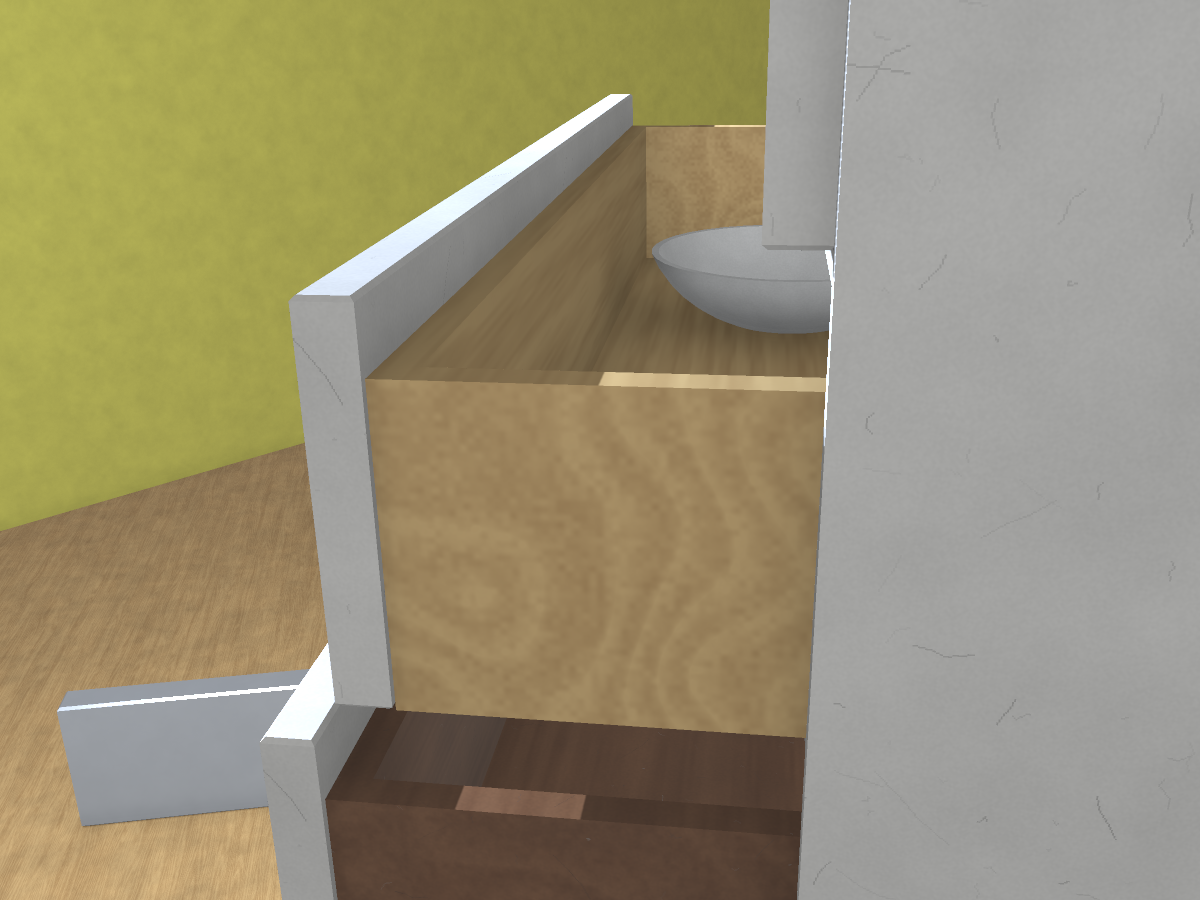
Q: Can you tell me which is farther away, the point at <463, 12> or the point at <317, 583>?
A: The point at <463, 12>.
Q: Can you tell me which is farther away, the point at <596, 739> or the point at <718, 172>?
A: The point at <718, 172>.
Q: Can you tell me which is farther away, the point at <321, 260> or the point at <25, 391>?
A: The point at <321, 260>.
